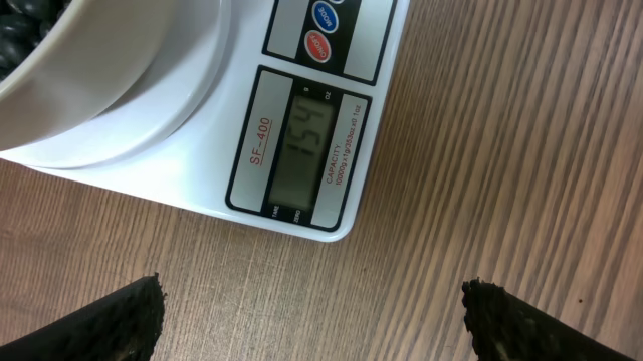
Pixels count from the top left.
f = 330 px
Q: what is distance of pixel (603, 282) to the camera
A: Depth: 17.6 cm.
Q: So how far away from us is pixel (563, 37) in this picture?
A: 17.1 cm.
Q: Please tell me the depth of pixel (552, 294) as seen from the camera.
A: The camera is 17.6 cm from pixel (552, 294).
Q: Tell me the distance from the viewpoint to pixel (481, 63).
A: 17.1 cm.
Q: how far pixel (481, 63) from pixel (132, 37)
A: The distance is about 16.1 cm.
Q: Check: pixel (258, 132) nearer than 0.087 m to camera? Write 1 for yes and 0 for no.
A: 0
